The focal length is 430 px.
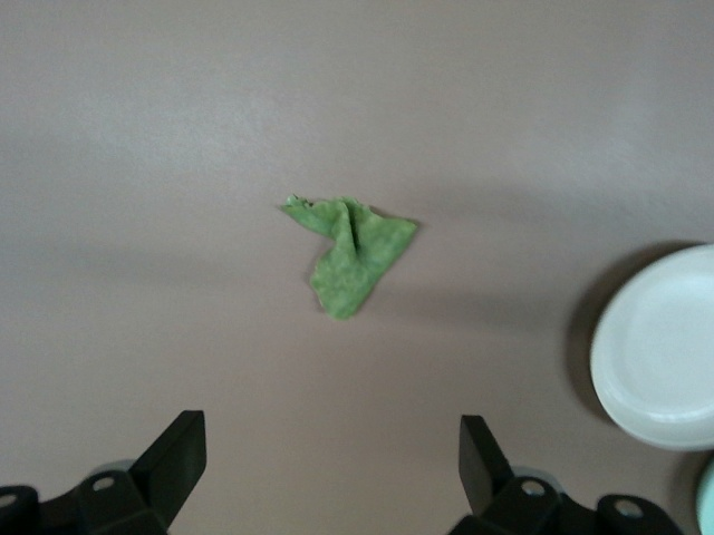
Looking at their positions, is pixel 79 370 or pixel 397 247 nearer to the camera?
pixel 397 247

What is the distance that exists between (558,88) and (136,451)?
0.538 m

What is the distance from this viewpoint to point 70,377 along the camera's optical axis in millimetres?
432

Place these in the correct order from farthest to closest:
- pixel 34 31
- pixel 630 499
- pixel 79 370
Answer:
pixel 79 370 > pixel 34 31 > pixel 630 499

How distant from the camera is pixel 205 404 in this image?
437mm

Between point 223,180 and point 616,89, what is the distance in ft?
1.142

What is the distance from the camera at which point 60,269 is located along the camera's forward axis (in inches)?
16.01

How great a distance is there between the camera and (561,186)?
15.07 inches

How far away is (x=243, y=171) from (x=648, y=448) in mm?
488

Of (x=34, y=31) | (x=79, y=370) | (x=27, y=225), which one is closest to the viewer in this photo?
(x=34, y=31)

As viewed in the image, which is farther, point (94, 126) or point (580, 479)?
point (580, 479)

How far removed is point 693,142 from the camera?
0.372 metres

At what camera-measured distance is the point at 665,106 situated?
0.366 metres

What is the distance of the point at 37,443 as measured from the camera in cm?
45.0

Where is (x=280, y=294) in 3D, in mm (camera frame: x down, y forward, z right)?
(21, 410, -76)

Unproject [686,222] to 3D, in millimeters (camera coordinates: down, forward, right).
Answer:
(-45, 388, 296)

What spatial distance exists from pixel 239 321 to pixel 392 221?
7.02 inches

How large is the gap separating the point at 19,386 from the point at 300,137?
0.380m

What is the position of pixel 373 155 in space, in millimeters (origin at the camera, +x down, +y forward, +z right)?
(-103, 380, 11)

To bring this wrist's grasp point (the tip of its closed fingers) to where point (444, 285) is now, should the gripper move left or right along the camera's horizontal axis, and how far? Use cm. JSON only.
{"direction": "right", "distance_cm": 8.9}

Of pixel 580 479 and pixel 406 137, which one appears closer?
pixel 406 137

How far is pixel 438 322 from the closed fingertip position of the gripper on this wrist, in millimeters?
264

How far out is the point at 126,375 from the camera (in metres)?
0.431

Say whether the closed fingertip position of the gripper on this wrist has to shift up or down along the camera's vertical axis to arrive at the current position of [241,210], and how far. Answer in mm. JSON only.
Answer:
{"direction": "up", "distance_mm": 119}

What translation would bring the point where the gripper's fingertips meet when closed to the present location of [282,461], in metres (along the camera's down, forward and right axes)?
(0.137, 0.287, -0.071)

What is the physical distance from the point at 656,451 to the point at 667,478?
0.116 ft

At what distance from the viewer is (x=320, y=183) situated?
0.386 meters
